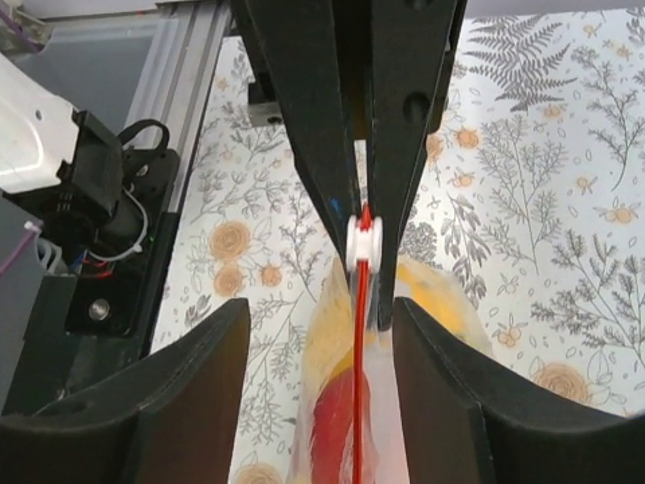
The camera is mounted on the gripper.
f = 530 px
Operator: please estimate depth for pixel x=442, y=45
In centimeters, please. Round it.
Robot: 14 centimeters
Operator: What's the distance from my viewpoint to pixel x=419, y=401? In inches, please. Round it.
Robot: 4 inches
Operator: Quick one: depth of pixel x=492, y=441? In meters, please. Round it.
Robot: 0.06 meters
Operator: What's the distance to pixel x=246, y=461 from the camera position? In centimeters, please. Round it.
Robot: 41 centimeters
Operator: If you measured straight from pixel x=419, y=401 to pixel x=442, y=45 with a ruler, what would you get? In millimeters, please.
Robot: 90 millimeters
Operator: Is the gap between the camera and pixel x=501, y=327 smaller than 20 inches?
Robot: Yep
